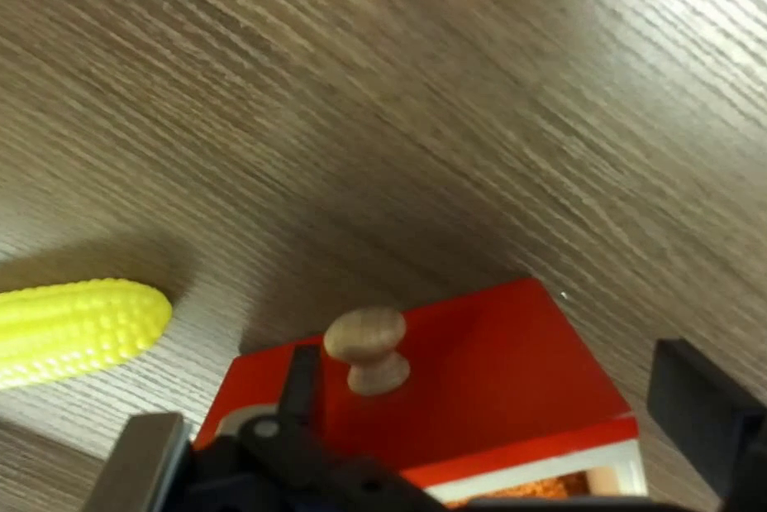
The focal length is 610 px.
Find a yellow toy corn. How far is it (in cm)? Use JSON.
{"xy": [31, 335], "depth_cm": 19.4}
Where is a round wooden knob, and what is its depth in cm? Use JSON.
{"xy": [368, 338], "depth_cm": 17.0}
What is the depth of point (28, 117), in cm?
19.5
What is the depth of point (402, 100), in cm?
19.1
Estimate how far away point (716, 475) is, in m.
0.132
